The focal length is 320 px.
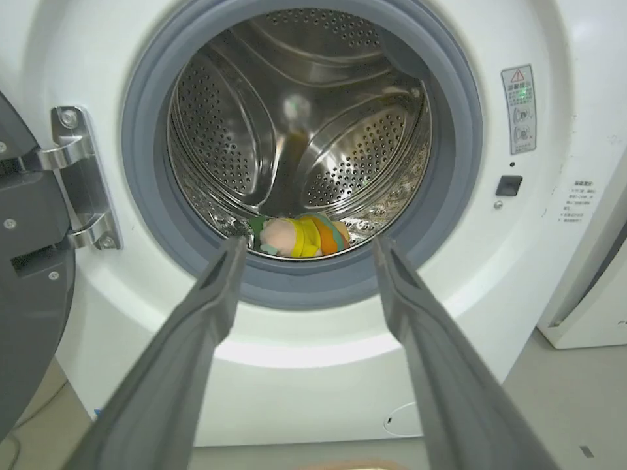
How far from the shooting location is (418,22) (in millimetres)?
246

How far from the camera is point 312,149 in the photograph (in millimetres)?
701

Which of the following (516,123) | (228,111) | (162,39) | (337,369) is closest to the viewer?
(162,39)

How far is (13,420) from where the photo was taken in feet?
0.944

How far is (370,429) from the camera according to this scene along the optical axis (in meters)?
0.525

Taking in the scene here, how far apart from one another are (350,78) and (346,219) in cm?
29.3

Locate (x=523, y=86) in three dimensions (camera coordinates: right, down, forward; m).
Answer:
(0.187, -0.132, 0.276)

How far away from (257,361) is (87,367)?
0.705ft

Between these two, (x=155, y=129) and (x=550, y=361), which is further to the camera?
(x=550, y=361)

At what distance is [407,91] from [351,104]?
0.115 m

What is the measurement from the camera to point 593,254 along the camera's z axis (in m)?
0.636

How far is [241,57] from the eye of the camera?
58.8 cm

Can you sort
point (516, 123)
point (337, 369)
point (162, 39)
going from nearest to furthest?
point (162, 39) < point (516, 123) < point (337, 369)

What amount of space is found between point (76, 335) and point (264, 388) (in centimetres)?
24.1

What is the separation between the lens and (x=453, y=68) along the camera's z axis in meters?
0.263

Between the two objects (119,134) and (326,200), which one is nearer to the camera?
(119,134)

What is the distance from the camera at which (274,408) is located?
0.472 meters

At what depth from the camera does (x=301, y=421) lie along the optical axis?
498mm

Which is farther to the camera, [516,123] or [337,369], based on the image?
[337,369]

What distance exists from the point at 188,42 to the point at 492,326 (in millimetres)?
451

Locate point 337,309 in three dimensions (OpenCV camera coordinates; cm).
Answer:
(2.9, 9.4, 40.5)

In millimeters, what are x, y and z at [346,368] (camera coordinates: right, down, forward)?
(43, 178, 429)

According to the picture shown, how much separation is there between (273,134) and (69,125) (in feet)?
1.461
